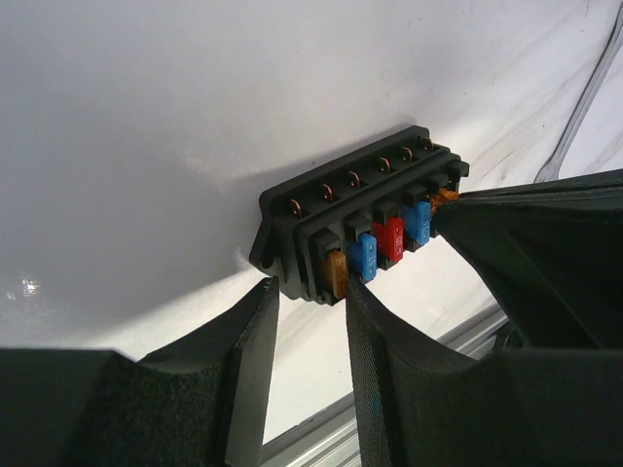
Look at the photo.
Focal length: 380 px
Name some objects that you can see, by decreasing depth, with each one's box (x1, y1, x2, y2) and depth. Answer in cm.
1. blue blade fuse: [402, 201, 431, 245], 16.5 cm
2. red blade fuse: [374, 217, 404, 262], 15.7 cm
3. black fuse box: [249, 126, 469, 305], 15.1 cm
4. blue blade fuse: [348, 234, 377, 280], 14.9 cm

